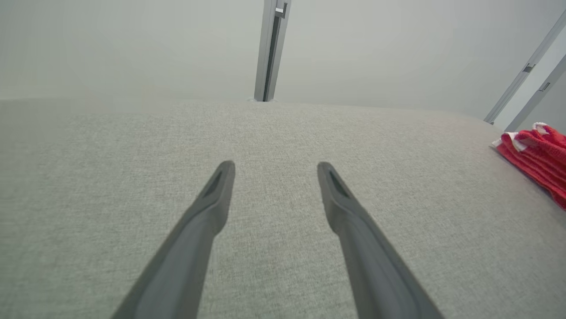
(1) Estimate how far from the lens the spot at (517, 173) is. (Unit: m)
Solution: 0.308 metres
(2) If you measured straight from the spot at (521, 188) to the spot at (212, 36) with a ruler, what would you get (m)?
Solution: 0.663 metres
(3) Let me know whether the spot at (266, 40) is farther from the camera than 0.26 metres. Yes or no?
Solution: yes
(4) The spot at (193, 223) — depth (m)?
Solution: 0.071 metres
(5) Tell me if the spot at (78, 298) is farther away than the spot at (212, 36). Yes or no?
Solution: no
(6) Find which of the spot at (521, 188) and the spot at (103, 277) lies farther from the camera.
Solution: the spot at (521, 188)
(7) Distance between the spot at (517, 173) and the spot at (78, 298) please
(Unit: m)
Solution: 0.510 metres
